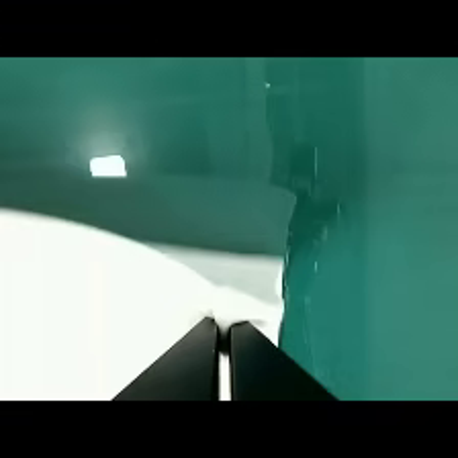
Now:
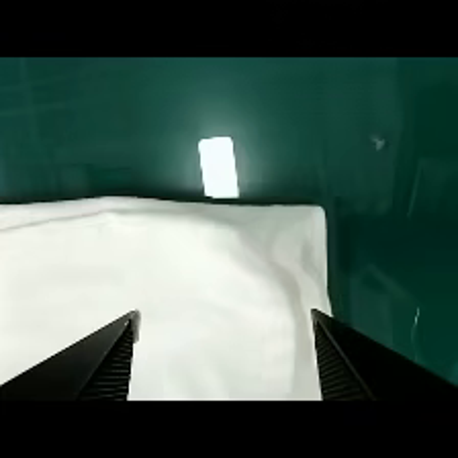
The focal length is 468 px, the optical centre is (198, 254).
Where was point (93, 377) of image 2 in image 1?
on the gripper
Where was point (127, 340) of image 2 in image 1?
on the gripper
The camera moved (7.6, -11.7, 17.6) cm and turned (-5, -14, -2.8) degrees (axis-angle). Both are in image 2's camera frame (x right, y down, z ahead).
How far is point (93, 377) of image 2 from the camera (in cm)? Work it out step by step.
In image 1: it moves with the camera, so can't triangulate
Depth: about 12.7 cm
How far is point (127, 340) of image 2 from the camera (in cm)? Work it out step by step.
In image 1: it moves with the camera, so can't triangulate
Depth: about 15.5 cm
